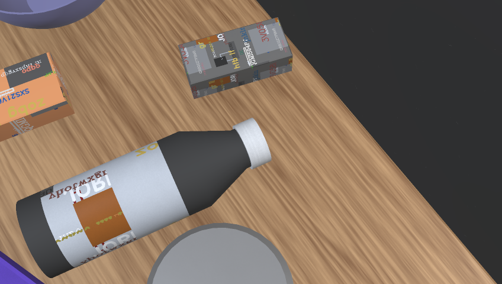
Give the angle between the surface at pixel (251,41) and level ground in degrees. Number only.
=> 0
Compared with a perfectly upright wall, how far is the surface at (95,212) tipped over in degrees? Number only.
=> 69
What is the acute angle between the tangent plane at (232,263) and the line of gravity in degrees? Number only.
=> 90
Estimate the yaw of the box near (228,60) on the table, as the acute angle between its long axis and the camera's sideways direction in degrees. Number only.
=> 17
